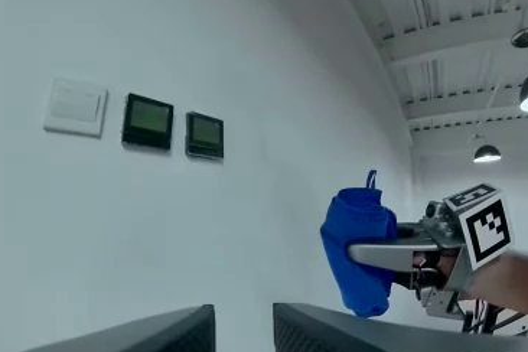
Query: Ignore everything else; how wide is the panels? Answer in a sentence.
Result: The panels is approximately 8.3 cm in width.
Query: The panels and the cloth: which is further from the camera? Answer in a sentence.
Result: From the camera's viewpoint, the farther of the panels and the cloth is the panels.
